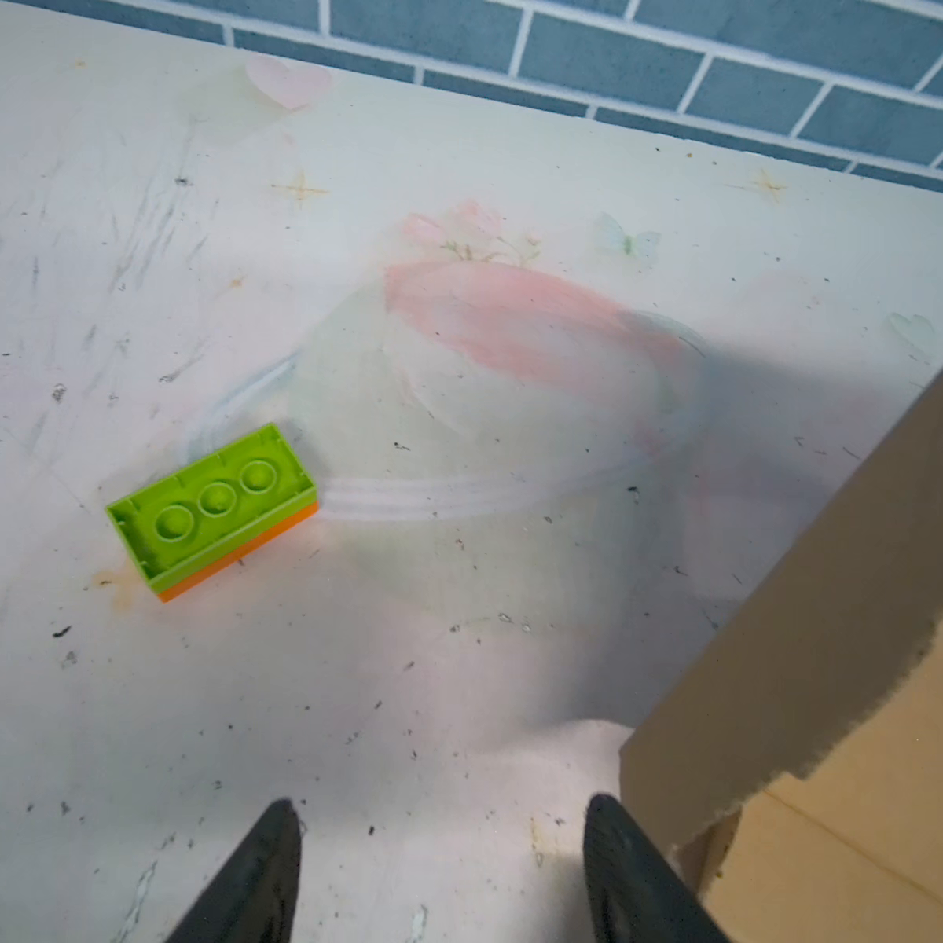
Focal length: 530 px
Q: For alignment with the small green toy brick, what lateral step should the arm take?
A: Left: 7.1 cm.
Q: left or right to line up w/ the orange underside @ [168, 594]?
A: Left.
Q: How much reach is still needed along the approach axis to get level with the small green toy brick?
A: About 11.9 cm.
